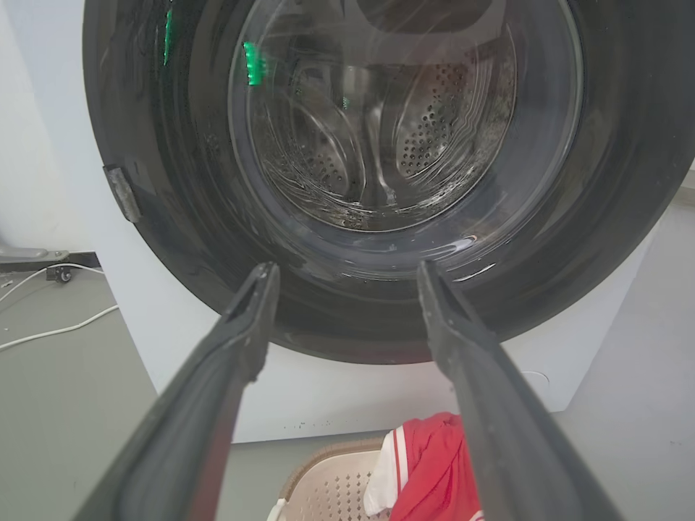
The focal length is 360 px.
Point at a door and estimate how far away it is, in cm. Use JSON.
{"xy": [619, 181], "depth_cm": 31.6}
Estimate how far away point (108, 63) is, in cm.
24.0
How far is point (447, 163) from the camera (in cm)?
40.0
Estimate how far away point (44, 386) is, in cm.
66.6
